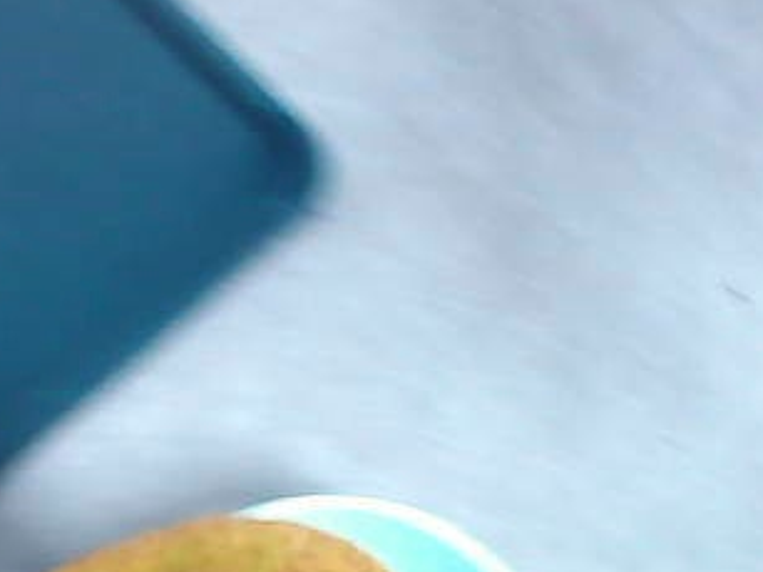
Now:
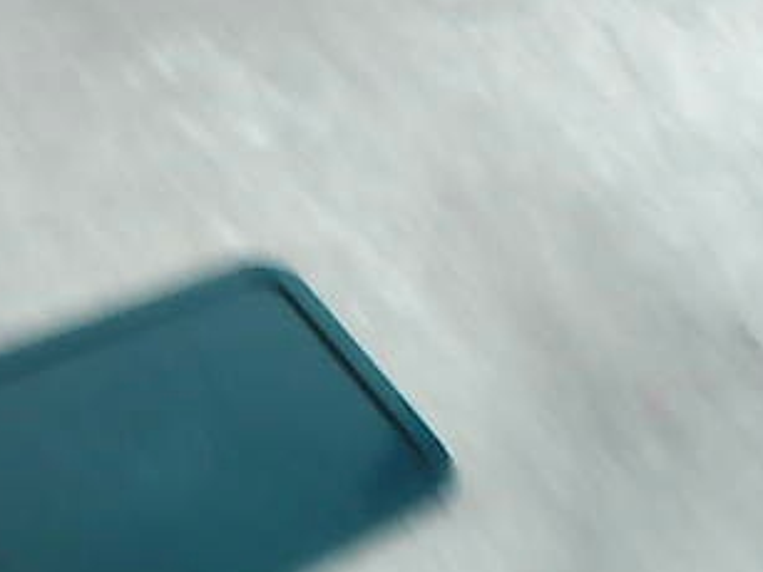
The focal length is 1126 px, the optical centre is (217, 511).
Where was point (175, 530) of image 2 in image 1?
out of view
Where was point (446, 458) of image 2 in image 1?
[309, 143]
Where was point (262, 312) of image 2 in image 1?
out of view
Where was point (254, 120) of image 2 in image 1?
out of view
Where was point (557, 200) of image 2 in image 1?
out of view
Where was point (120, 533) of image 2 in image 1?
out of view
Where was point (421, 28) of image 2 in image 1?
out of view
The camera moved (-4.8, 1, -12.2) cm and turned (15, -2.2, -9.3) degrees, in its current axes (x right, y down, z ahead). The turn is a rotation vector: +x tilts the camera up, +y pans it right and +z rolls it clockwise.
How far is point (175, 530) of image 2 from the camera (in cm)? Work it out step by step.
Match in image 1: out of view, so can't triangulate
Depth ≈ 47.6 cm
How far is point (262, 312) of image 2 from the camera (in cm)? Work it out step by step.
Match in image 1: out of view, so can't triangulate
Depth ≈ 56.0 cm
